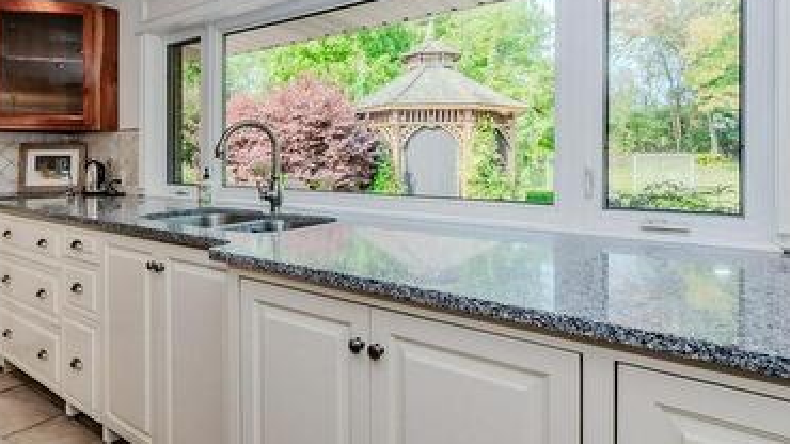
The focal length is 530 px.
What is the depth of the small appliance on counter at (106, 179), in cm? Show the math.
Opposite edges: (82, 182), (123, 182)
Actual size ≈ 24.7 cm
Apparent size = 123 − 82 = 41 px
Distance from the camera = focal length × actual size / apparent size = 530 × 24.7 / 41 = 319.3 cm
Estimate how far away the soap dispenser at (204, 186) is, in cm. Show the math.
Opposite edges: (204, 166), (205, 206)
Actual size ≈ 20.2 cm
Apparent size = √((205 − 204)² + (206 − 166)²) = 40 px
Distance from the camera = focal length × actual size / apparent size = 530 × 20.2 / 40 = 267.6 cm
